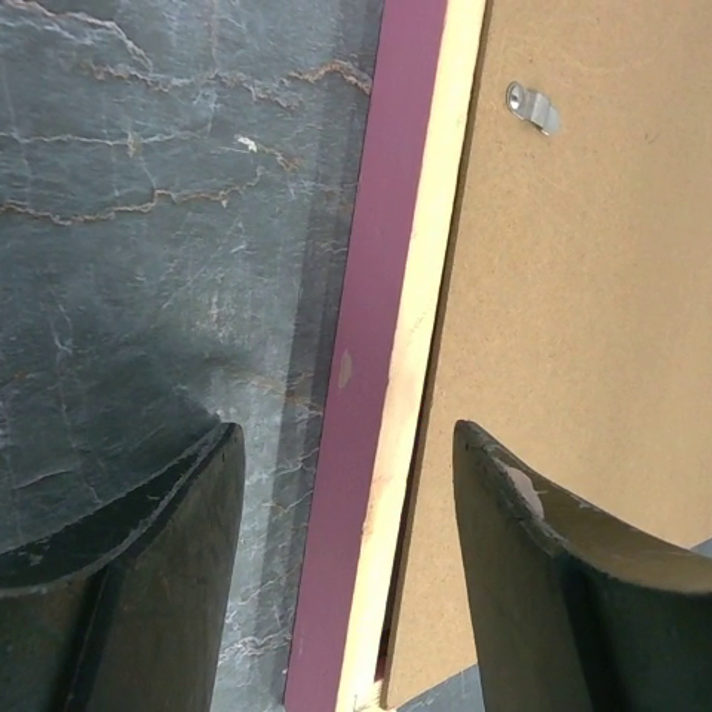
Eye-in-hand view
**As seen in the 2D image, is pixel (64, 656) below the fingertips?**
Yes.

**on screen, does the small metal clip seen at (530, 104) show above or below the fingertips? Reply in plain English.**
In the photo, the small metal clip seen at (530, 104) is above the fingertips.

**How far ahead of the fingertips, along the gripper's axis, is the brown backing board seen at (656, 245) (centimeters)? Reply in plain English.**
Something like 11 centimeters.

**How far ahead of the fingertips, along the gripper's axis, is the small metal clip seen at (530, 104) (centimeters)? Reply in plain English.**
Something like 9 centimeters.

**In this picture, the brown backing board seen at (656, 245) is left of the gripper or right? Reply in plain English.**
Confirmed: right.

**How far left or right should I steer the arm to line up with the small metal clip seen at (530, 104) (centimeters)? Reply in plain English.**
About 5 centimeters to the right, I think.

